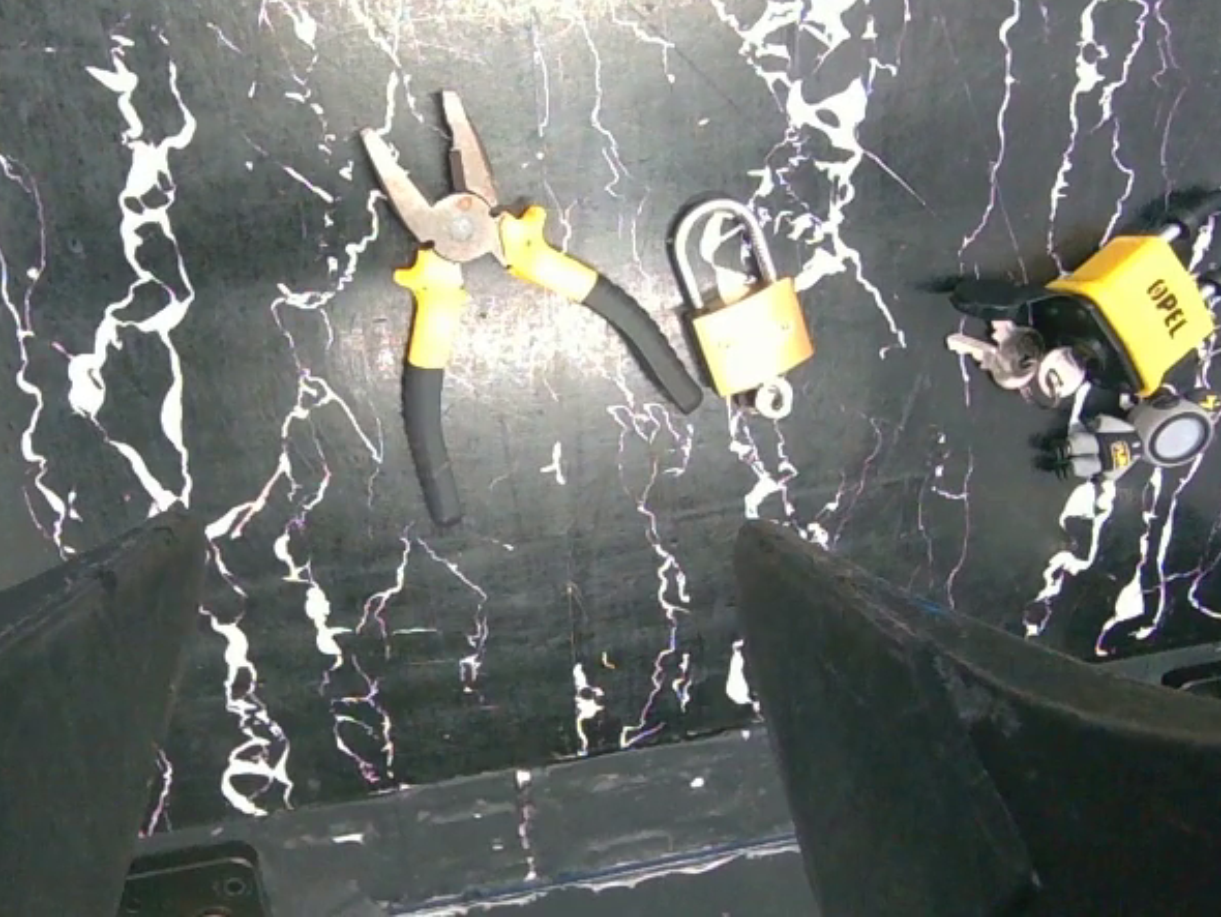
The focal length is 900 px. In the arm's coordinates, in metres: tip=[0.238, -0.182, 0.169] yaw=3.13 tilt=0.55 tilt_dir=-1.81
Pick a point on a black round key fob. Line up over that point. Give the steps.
Black round key fob: at (1159, 431)
Going straight down, the gripper lands at: (404, 326)
Error right in the picture ≈ 0.281 m
Error up in the picture ≈ -0.044 m
Picture right, in the arm's axes = (cos(yaw), sin(yaw)) = (cos(3.13), sin(3.13)) = (-1.000, 0.012)
Picture up, in the arm's axes = (-sin(yaw), cos(yaw)) = (-0.012, -1.000)
Move = error right × picture right + error up × picture up = 0.281 × (-1.000, 0.012) + (-0.044) × (-0.012, -1.000) = (-0.280, 0.047) m
Target = tip + move = (0.238, -0.182) + (-0.280, 0.047) = (-0.042, -0.135) m
Distance to move = √((-0.280)² + 0.047²) = 0.284 m
Already lined up (within 0.02 m)? 0.284 ≥ 0.02, so no
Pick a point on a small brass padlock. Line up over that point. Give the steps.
Small brass padlock: at (746, 328)
Going straight down, the gripper lands at: (404, 326)
Error right in the picture ≈ 0.115 m
Error up in the picture ≈ -0.002 m
Picture right, in the arm's axes = (cos(yaw), sin(yaw)) = (cos(3.13), sin(3.13)) = (-1.000, 0.012)
Picture up, in the arm's axes = (-sin(yaw), cos(yaw)) = (-0.012, -1.000)
Move = error right × picture right + error up × picture up = 0.115 × (-1.000, 0.012) + (-0.002) × (-0.012, -1.000) = (-0.115, 0.003) m
Target = tip + move = (0.238, -0.182) + (-0.115, 0.003) = (0.123, -0.179) m
Distance to move = √((-0.115)² + 0.003²) = 0.115 m
Already lined up (within 0.02 m)? 0.115 ≥ 0.02, so no
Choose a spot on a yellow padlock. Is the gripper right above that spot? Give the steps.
Yellow padlock: at (1143, 305)
Going straight down, the gripper lands at: (404, 326)
Error right in the picture ≈ 0.250 m
Error up in the picture ≈ 0.007 m
Picture right, in the arm's axes = (cos(yaw), sin(yaw)) = (cos(3.13), sin(3.13)) = (-1.000, 0.012)
Picture up, in the arm's axes = (-sin(yaw), cos(yaw)) = (-0.012, -1.000)
Move = error right × picture right + error up × picture up = 0.250 × (-1.000, 0.012) + 0.007 × (-0.012, -1.000) = (-0.250, -0.004) m
Target = tip + move = (0.238, -0.182) + (-0.250, -0.004) = (-0.012, -0.186) m
Distance to move = √((-0.250)² + (-0.004)²) = 0.250 m
Lined up (within 0.02 m)? 0.250 ≥ 0.02, so no
